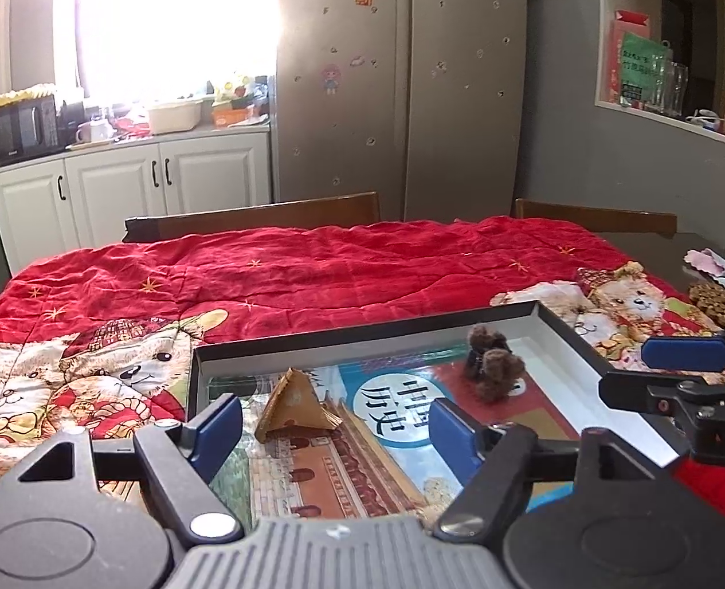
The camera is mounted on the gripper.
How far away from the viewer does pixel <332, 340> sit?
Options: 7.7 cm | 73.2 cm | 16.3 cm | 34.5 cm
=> 34.5 cm
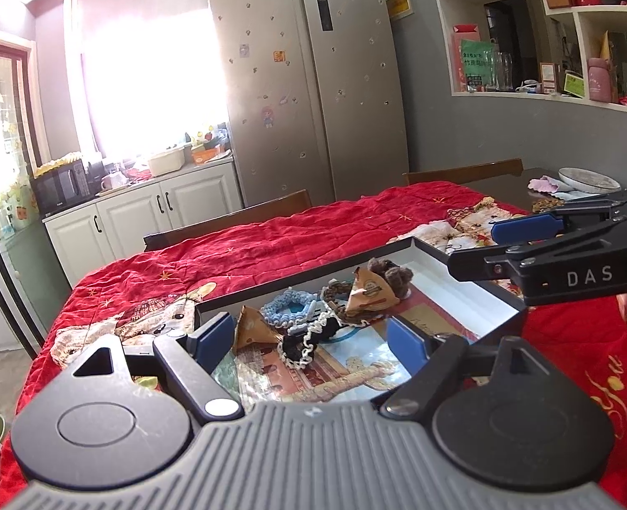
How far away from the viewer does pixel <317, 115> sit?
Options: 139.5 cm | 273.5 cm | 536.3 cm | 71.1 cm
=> 139.5 cm
